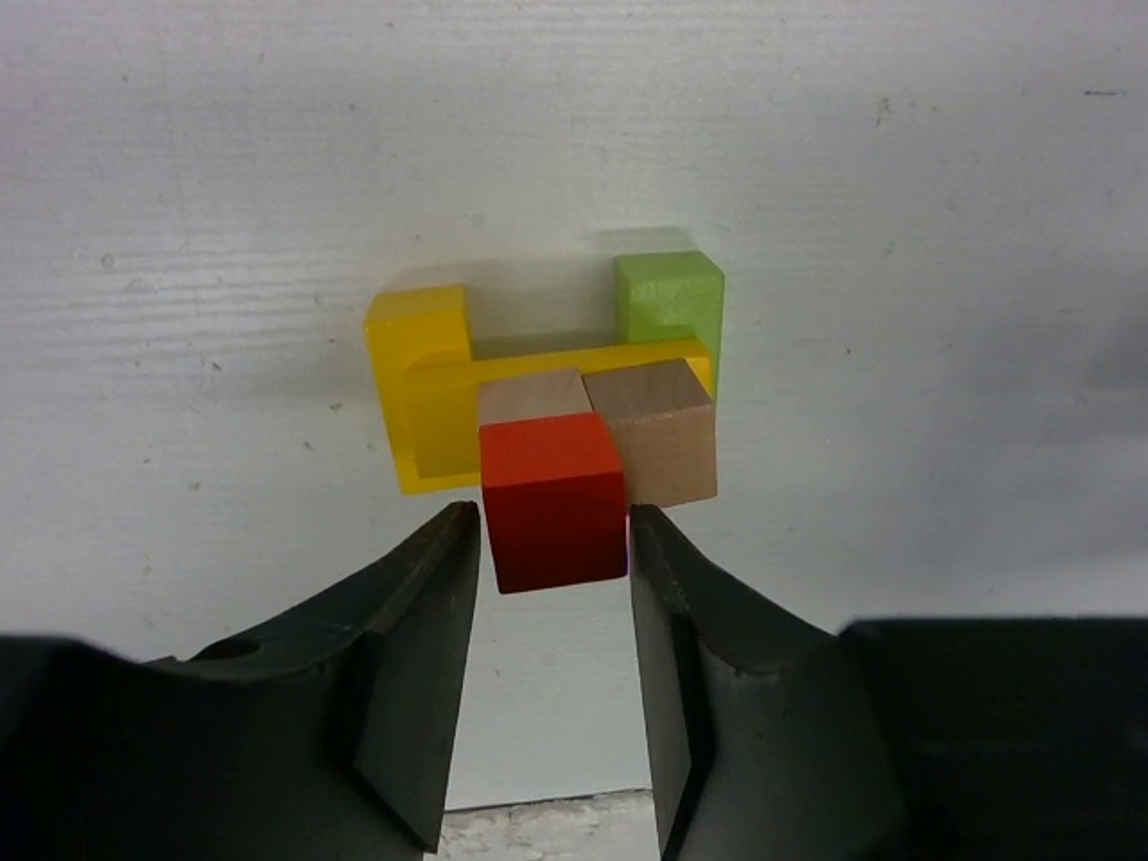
1. Approaching the yellow block located at column 440, row 393 to sweep it over to the green block located at column 671, row 295: come at it from the left or right, in camera terms?
left
2. After turning the picture upside down, would the green block located at column 671, row 295 end up nearer the top edge than the red block located at column 551, row 470?
no
3. Would it be a mistake to describe the green block located at column 671, row 295 as being to the left of the yellow block located at column 440, row 393 in this photo?
yes
4. Discarding the one that sits higher in the picture, which of the red block located at column 551, row 470 or the green block located at column 671, row 295 is kept?
the red block
